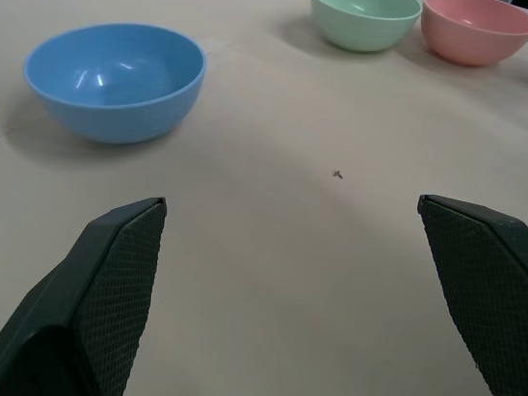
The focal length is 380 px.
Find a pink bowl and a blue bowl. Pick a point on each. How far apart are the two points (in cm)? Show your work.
Pink bowl: pixel (471, 29), depth ≈ 40.8 cm
Blue bowl: pixel (119, 83), depth ≈ 34.8 cm
Difference in the image plane ≈ 36.6 cm
Depth difference = 40.8 - 34.8 = 6.0 cm
Total distance = sqrt(difference in the image plane^2 + depth difference^2) = sqrt(36.6^2 + 6.0^2) = 37.1 cm
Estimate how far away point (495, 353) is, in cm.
7.1
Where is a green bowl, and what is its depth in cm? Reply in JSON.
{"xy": [353, 1], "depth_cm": 51.1}
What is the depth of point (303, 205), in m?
0.27
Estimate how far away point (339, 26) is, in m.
0.42
